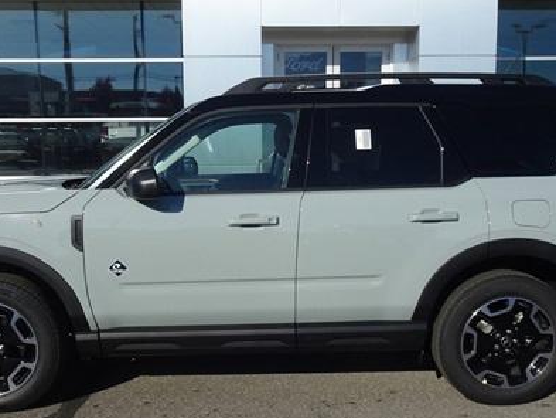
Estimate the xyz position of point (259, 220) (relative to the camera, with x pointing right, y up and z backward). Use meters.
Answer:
(-0.11, -0.07, -3.74)

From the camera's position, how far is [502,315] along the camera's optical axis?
392 cm

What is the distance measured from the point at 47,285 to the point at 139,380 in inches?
38.5

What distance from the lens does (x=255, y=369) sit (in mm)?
4499

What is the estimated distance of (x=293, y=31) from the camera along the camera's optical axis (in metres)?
11.2

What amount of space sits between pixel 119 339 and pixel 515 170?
2.58 m

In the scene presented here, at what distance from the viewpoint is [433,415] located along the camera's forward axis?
380 centimetres

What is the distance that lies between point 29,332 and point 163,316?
0.80 metres

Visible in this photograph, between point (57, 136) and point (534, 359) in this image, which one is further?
point (57, 136)

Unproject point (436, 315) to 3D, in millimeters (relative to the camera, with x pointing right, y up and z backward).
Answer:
(981, -658, -4011)

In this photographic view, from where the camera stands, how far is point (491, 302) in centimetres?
390

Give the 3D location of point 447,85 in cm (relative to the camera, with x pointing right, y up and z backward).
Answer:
(106, 76, -413)

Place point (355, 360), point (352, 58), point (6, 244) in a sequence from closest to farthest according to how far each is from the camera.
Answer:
point (6, 244) → point (355, 360) → point (352, 58)

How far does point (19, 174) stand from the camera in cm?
1291

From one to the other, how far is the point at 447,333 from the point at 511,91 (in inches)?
62.0

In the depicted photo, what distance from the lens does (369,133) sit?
395cm

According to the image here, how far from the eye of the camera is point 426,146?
3956mm

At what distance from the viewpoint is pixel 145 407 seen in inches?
154

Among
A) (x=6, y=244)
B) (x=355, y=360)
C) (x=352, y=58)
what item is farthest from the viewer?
(x=352, y=58)

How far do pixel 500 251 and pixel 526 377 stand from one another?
0.80 meters

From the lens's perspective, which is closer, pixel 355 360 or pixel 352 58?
pixel 355 360

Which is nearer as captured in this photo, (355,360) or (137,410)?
(137,410)

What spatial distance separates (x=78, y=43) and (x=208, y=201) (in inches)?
404
